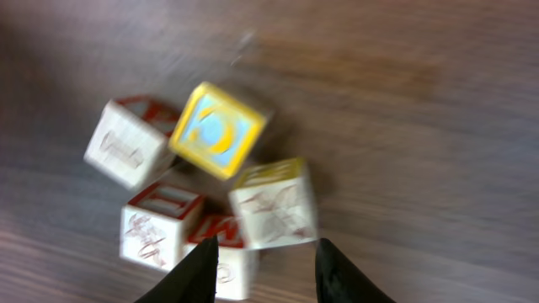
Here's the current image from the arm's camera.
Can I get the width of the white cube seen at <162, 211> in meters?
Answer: 0.031 m
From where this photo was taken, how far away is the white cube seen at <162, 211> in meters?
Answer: 0.126 m
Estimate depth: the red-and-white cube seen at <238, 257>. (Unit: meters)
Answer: 0.122 m
